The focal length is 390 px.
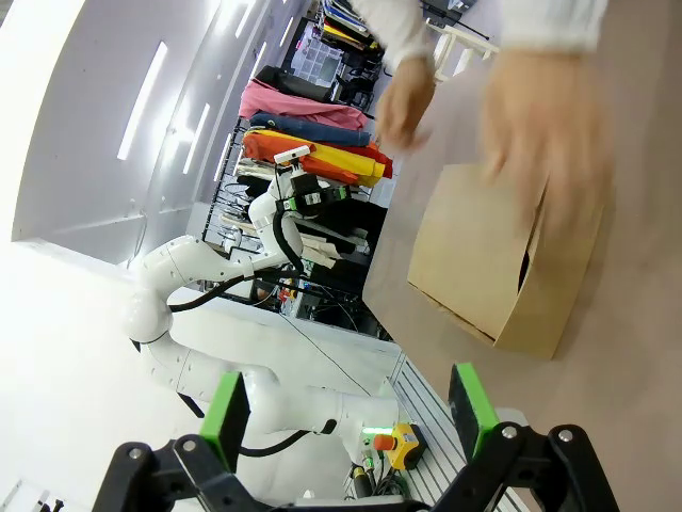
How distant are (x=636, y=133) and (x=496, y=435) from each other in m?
0.361

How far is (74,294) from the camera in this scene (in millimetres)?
1634

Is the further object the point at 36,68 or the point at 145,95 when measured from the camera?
the point at 145,95

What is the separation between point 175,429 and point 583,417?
1925 millimetres

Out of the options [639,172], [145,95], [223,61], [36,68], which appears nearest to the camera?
[639,172]

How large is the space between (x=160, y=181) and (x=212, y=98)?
5.688 ft

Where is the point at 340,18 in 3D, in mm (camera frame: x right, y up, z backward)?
(-18, 2807, -3831)

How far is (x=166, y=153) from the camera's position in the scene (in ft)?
13.450

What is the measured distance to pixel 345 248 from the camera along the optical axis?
7.089 ft

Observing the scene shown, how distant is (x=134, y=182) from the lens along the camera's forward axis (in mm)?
3461

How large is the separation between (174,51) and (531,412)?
4064mm

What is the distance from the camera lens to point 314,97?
2033mm

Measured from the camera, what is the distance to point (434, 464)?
702 millimetres

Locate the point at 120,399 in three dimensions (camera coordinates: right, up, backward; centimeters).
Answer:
(-113.0, -69.5, -166.8)

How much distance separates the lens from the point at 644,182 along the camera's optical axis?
0.903ft

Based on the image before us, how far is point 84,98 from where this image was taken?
206.5 centimetres

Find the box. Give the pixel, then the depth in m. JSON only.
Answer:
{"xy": [502, 273], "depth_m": 0.346}
